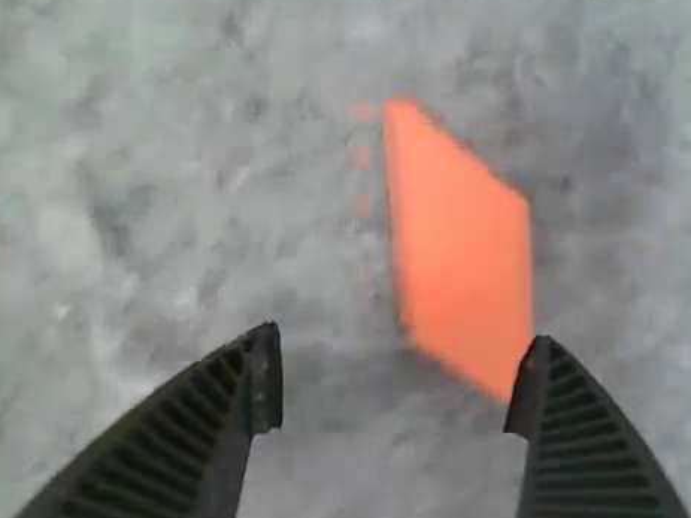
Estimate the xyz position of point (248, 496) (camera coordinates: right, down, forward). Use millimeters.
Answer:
(-22, 53, 151)

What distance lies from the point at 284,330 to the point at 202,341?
17 millimetres

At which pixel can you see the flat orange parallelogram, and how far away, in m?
[458, 244], 0.143 m

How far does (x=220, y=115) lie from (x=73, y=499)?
0.232ft

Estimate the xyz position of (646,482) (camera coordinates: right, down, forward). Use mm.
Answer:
(40, 29, 90)

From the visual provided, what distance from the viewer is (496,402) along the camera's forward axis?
0.535ft

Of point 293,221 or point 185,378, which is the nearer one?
point 185,378

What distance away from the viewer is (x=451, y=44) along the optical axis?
134 millimetres

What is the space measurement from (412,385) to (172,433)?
0.232 feet

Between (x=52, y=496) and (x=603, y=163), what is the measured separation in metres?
0.127

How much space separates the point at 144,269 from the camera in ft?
0.424

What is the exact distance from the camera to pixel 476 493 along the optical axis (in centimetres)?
16.9

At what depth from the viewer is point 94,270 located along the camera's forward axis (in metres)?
0.127

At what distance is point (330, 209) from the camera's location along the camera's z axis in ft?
0.449

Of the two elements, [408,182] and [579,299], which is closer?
[408,182]

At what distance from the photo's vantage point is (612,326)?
0.166 m

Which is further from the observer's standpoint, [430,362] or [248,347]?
[430,362]

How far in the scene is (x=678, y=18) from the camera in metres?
0.147
